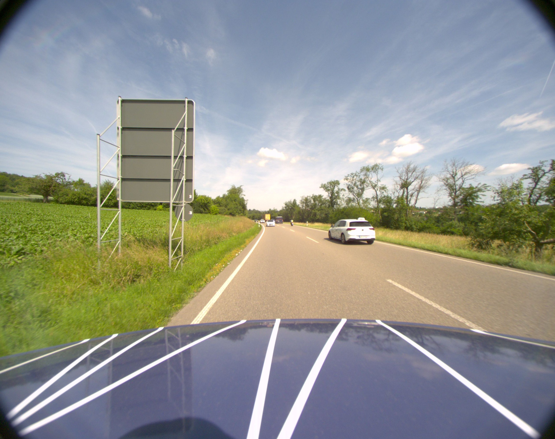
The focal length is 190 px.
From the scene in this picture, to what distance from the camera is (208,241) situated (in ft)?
36.1

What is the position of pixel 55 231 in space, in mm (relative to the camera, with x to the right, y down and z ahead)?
(-13678, 605, 11934)

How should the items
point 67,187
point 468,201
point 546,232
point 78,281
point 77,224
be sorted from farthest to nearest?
point 67,187, point 468,201, point 77,224, point 546,232, point 78,281

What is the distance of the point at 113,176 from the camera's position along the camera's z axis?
20.3 ft

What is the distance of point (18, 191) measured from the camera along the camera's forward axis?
140 feet

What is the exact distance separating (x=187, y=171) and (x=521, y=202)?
1510cm

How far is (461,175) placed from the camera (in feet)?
138

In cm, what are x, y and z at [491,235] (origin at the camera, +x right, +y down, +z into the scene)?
(1211, 78, 1107)

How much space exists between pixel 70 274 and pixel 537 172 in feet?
207

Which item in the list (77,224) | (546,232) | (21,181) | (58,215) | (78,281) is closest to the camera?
(78,281)

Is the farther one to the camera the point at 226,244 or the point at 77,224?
the point at 77,224

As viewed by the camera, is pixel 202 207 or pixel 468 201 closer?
pixel 468 201

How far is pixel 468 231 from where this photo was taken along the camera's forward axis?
38.6 metres

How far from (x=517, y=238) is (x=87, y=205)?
219 feet

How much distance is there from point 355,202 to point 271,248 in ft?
215

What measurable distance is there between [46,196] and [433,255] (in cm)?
7094

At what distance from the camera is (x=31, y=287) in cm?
402

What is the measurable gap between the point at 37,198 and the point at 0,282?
69740 mm

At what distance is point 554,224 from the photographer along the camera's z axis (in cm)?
964

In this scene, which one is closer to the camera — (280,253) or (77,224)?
(280,253)

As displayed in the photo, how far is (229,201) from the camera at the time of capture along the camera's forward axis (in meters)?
62.6

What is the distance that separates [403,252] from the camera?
9.17 meters

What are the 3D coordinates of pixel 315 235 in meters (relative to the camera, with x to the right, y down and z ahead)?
(3.50, 1.31, 18.52)
